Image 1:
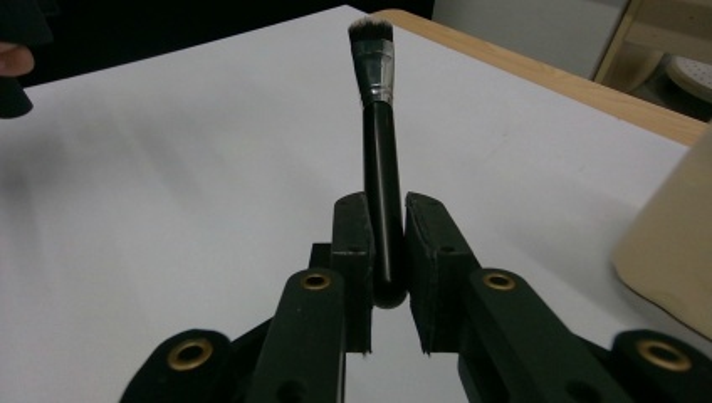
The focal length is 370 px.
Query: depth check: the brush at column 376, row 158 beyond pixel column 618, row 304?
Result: no
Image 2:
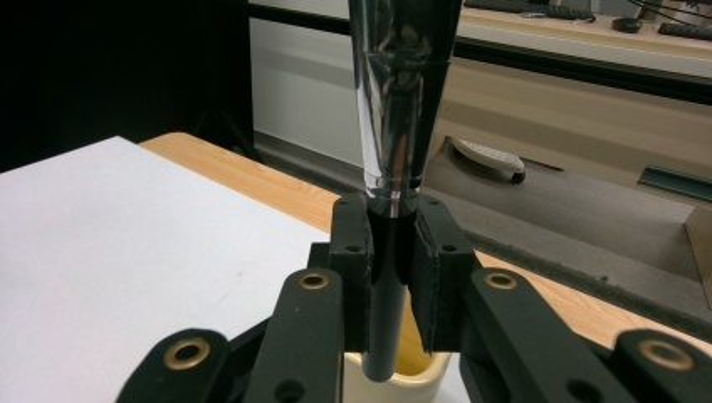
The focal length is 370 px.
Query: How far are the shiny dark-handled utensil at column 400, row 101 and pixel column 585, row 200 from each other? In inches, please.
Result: 77.2 inches
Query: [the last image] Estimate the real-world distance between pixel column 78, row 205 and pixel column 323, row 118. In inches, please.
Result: 50.9 inches
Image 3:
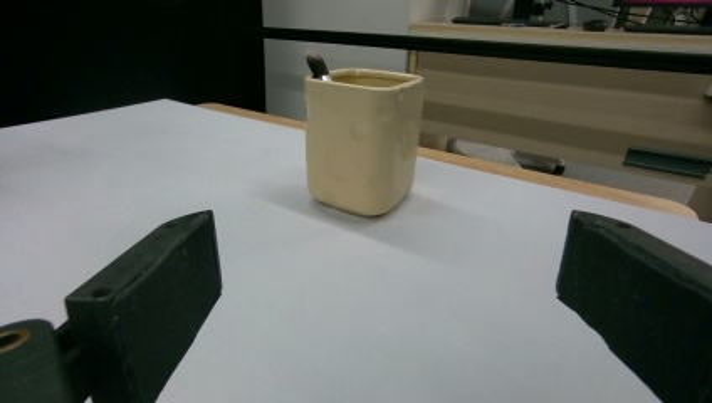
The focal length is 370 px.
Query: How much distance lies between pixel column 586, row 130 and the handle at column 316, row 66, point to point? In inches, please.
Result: 49.4 inches
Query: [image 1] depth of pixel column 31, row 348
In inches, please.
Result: 7.1 inches
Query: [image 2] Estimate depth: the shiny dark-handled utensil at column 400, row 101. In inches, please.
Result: 2.4 inches
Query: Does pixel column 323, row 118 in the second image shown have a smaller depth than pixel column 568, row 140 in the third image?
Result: no
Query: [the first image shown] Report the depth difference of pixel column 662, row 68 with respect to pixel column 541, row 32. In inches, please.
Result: 9.7 inches
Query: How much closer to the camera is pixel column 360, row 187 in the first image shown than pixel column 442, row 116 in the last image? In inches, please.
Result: 48.7 inches
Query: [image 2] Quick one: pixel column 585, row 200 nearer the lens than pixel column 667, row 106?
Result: no
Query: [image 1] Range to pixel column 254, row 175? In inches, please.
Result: 10.8 inches
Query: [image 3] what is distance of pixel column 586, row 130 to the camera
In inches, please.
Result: 48.6 inches
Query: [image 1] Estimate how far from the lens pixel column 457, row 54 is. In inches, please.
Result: 16.6 inches
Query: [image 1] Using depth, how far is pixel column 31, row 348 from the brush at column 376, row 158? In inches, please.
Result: 8.0 inches
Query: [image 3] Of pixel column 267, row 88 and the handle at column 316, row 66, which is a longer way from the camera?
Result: pixel column 267, row 88
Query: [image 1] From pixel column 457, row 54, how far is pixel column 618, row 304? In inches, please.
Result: 12.7 inches
